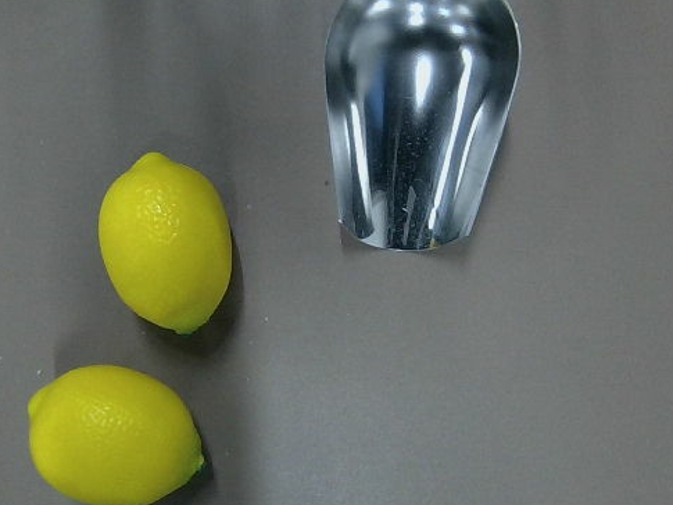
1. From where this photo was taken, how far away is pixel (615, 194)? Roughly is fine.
36 cm.
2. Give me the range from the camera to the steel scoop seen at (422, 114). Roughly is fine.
33 cm.
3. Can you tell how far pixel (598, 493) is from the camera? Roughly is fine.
37 cm.
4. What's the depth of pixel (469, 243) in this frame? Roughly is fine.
36 cm.
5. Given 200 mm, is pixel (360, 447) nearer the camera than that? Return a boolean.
False
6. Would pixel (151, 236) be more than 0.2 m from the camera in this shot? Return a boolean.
True
